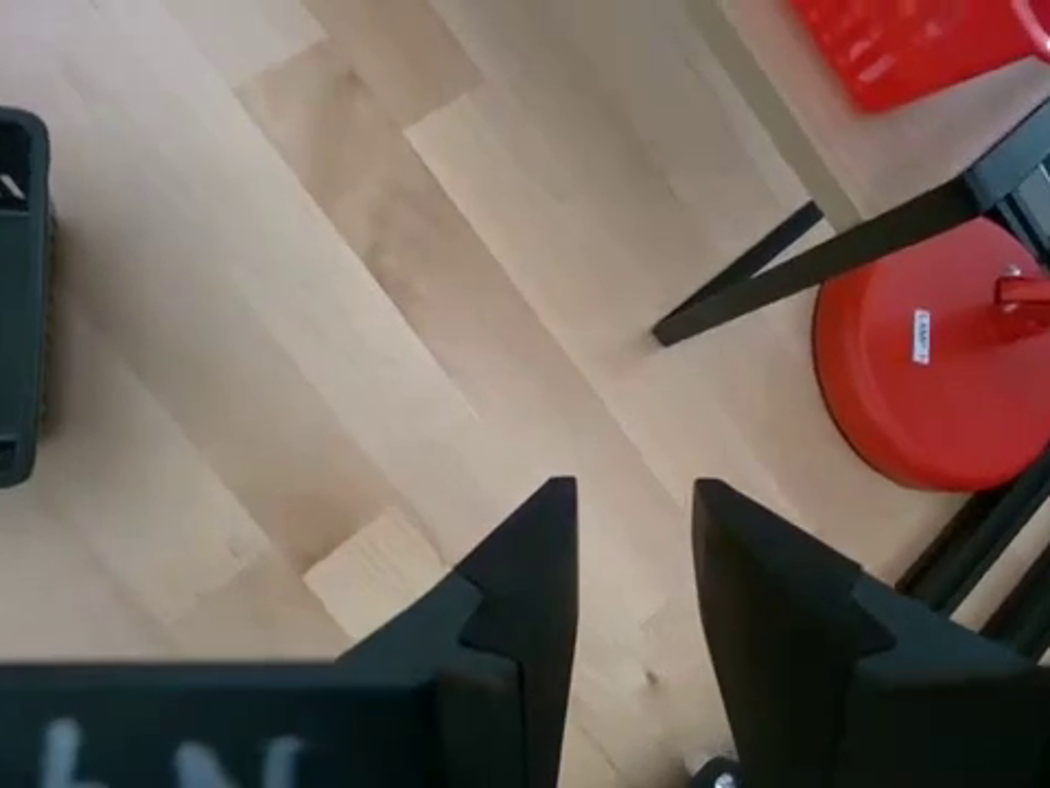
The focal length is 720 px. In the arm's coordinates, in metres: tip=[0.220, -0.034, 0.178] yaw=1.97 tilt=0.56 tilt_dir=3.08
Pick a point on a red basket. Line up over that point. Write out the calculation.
Red basket: at (902, 47)
Spot straight below the gripper: (476, 501)
Error right in the image ≈ 0.080 m
Error up in the image ≈ 0.114 m
Image right, in the arm's axes = (cos(yaw), sin(yaw)) = (cos(1.97), sin(1.97)) = (-0.389, 0.921)
Image up, in the arm's axes = (-sin(yaw), cos(yaw)) = (-0.921, -0.389)
Move = error right * image right + error up * image up = 0.080 * (-0.389, 0.921) + 0.114 * (-0.921, -0.389) = (-0.136, 0.029) m
Target = tip + move = (0.220, -0.034) + (-0.136, 0.029) = (0.084, -0.005) m
Length of the move = sqrt((-0.136)^2 + 0.029^2) = 0.139 m
Lined up to begin with (within 0.02 m)? 0.139 >= 0.02, so no
